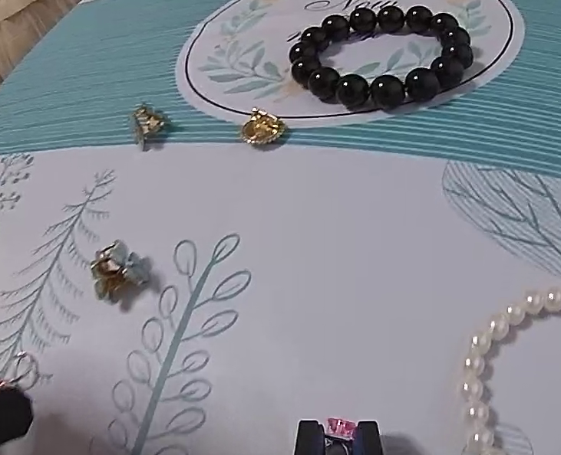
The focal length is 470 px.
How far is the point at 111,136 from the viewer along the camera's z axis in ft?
0.820

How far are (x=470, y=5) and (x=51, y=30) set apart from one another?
40.7cm

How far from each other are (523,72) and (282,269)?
5.99 inches

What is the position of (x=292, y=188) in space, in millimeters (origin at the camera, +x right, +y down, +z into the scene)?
(4, -15, 185)

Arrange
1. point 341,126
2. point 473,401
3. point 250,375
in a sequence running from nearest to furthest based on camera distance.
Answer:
point 473,401, point 250,375, point 341,126

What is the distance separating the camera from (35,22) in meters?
1.223

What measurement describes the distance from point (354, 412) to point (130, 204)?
0.137 metres

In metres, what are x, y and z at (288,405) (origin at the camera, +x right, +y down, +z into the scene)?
(0.002, 0.053, 0.132)

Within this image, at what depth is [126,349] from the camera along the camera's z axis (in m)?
0.161

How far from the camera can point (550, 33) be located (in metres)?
0.216

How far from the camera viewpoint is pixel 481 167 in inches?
6.61

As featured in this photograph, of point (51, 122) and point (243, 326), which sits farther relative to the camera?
point (51, 122)

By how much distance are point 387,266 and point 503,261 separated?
39 mm

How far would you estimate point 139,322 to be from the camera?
167 millimetres

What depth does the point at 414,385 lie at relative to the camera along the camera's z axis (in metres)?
0.125

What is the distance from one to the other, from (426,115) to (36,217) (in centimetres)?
19.9

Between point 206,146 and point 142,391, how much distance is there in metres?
0.116

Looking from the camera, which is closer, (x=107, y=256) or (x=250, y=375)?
(x=250, y=375)

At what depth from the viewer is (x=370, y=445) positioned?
0.098 meters

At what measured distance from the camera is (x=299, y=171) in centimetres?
19.0

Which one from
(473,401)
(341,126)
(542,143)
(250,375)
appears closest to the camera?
(473,401)

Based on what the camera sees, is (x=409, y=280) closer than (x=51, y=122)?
Yes

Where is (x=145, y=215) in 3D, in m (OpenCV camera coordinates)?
(-0.059, -0.007, 0.200)
